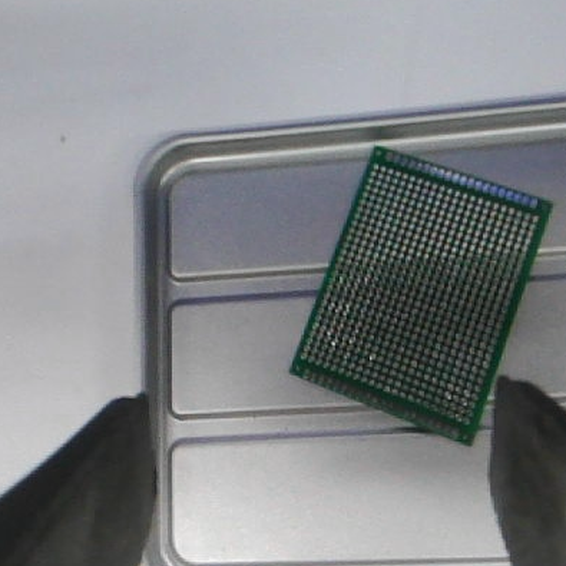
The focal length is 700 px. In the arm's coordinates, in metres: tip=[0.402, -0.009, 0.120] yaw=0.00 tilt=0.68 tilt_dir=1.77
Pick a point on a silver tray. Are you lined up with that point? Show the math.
Silver tray: at (304, 497)
Going straight down, the gripper lands at: (373, 451)
Offset right in the picture ≈ -0.022 m
Offset up in the picture ≈ -0.012 m
Picture right, in the arm's axes = (cos(yaw), sin(yaw)) = (cos(0.00), sin(0.00)) = (1.000, 0.000)
Picture up, in the arm's axes = (-sin(yaw), cos(yaw)) = (0.000, 1.000)
Move = offset right · picture right + offset up · picture up = -0.022 · (1.000, 0.000) + (-0.012) · (0.000, 1.000) = (-0.022, -0.012) m
New position = tip + move = (0.402, -0.009) + (-0.022, -0.012) = (0.380, -0.021) m
Length of the move = √((-0.022)² + (-0.012)²) = 0.025 m
Lined up (within 0.02 m)? 0.025 ≥ 0.02, so no
